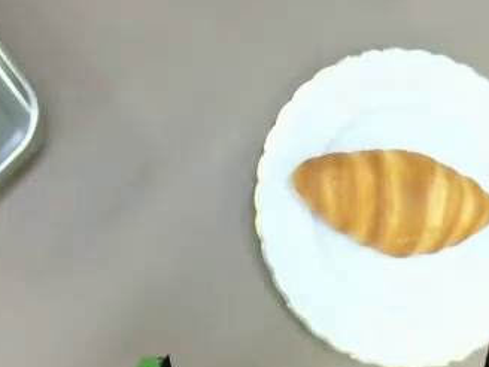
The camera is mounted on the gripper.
What would a ruler say the bread at (395,200) is, lengthwise?
=> I'd put the bread at (395,200) at 11.7 centimetres.
Could you estimate how far the bread at (395,200) is from the camera?
=> Approximately 33.3 centimetres.
How wide does the hand have to open to take the bread at (395,200)?
=> Close to 6.9 centimetres.
